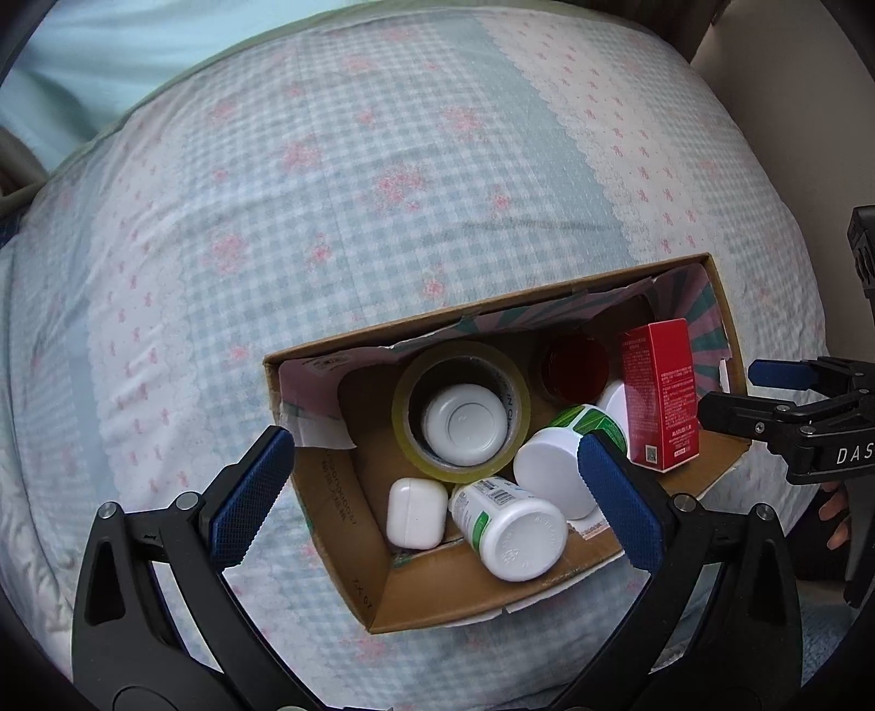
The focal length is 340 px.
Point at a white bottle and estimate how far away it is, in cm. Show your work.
Pixel: (464, 422)
Edge pixels: (432, 449), (499, 398)
Span in pixels = √((499 − 432)² + (449 − 398)²) = 84 px
Actual span ≈ 5.5 cm
Distance from the camera = focal length × actual span / span in pixels = 340 × 5.5 / 84 = 22.3 cm
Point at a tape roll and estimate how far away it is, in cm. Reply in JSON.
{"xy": [405, 422], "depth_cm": 21.0}
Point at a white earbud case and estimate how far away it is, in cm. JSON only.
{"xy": [416, 510], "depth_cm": 22.0}
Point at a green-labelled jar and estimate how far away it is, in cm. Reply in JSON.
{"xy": [558, 478], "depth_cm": 19.2}
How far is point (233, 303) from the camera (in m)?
0.254
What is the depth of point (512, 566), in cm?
14.1
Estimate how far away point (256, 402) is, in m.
0.243
